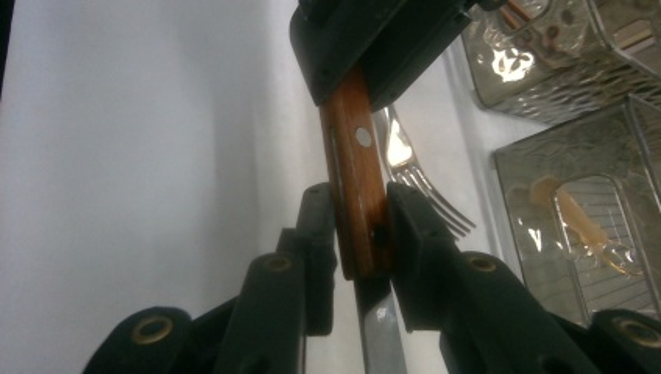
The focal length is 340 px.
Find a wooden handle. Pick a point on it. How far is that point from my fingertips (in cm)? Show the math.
Where the fingertips would meet: at (356, 206), depth ~ 11.2 cm
Wooden handle: at (349, 139), depth ~ 7.8 cm
Ahead = object depth - fingertip depth = 7.8 - 11.2 = -3.4 cm
Right of the fingertips ~ -0.4 cm
Down from the fingertips ~ -1.8 cm
Distance = sqrt(ahead**2 + right**2 + down**2) = sqrt((-3.4)**2 + (-0.4)**2 + (-1.8)**2) = 3.9 cm
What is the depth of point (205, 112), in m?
0.127
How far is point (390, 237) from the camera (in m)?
0.081
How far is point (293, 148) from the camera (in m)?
0.144
